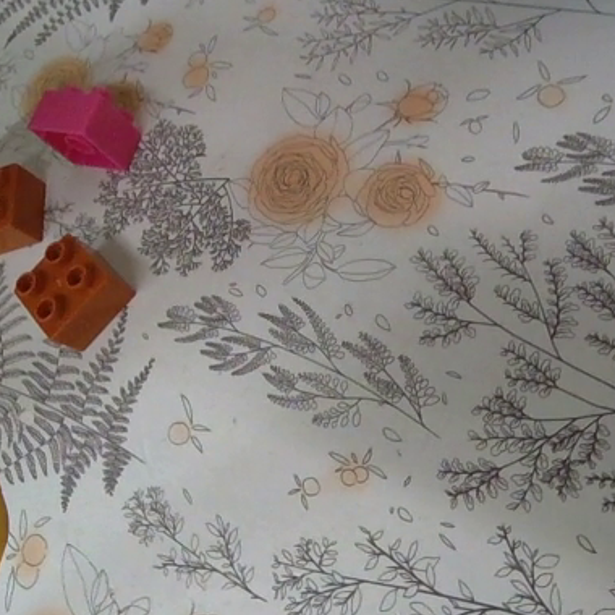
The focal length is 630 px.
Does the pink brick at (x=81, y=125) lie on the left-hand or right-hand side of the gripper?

left

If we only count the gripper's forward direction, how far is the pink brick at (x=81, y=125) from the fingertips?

18.2cm

